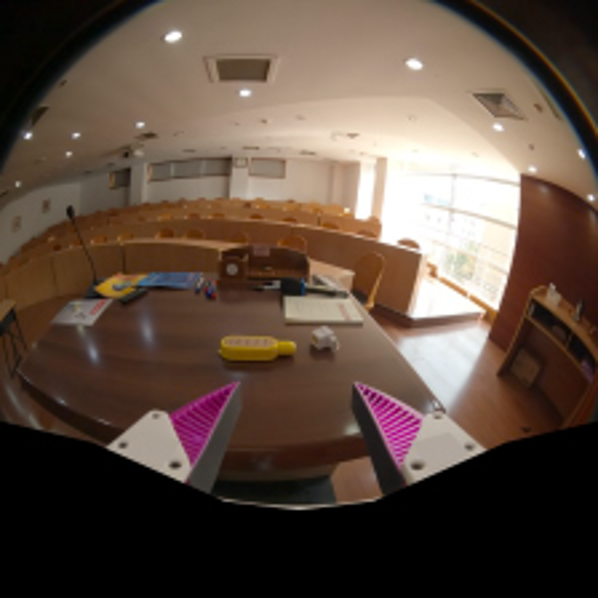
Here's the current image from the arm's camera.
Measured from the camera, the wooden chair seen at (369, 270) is 2372 mm away.
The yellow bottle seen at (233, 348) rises 35 mm from the work surface.
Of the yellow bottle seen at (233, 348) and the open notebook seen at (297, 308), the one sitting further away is the open notebook.
